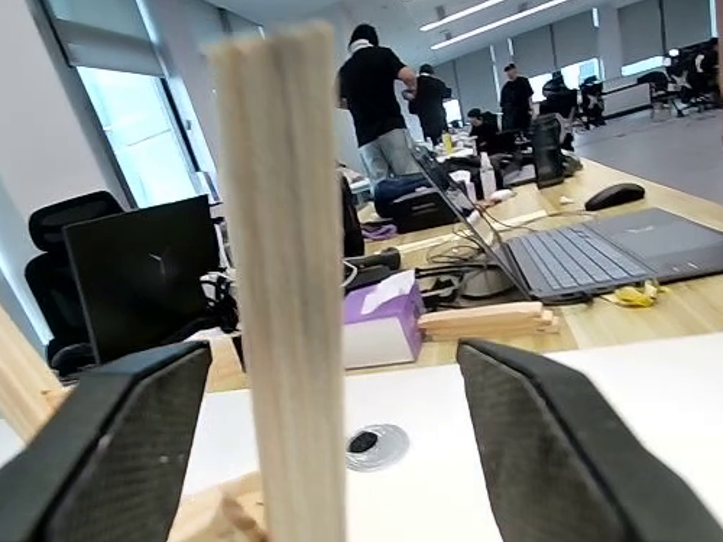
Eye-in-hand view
**Question:** Depth reading at the surface at <648, 269>? No need to be exact. Reply in plain English.
**Answer:** Relative to the camera, the surface at <648, 269> sits at a depth of 54 cm.

**Question:** distance camera the surface at <548, 231>
No need to be exact. Reply in plain English.
**Answer:** Along the camera's viewing axis, the surface at <548, 231> is 81 cm out.

**Question:** the surface at <670, 312> further than 90 cm from cam
True or false?
**Answer:** false

**Question:** The surface at <563, 194> is how far from the camera? No need to be exact. Reply in plain English.
**Answer:** The surface at <563, 194> has a depth from the camera of 116 cm.

**Question:** Determine whether the surface at <553, 260> is positioned farther from the camera than the surface at <304, 492>. True or false?
**Answer:** true

